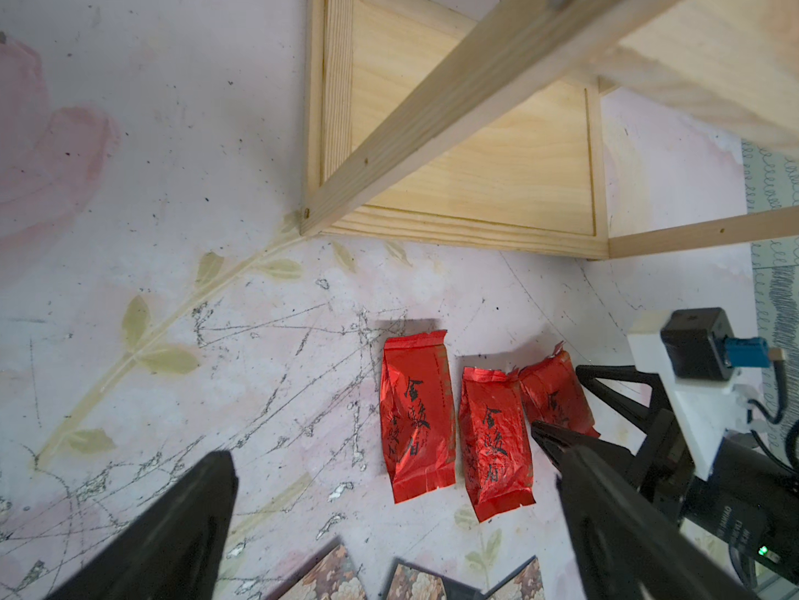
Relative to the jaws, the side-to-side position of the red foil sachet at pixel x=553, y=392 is 5 inches right.
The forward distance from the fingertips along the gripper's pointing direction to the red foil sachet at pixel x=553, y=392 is 7 inches.
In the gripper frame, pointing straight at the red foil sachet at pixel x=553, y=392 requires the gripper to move down.
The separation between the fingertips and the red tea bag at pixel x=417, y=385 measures 7 inches.
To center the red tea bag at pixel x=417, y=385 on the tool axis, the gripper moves 1 inch right and 4 inches down.
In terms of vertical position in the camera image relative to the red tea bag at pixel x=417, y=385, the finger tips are further down.
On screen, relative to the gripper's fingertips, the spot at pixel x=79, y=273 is higher.
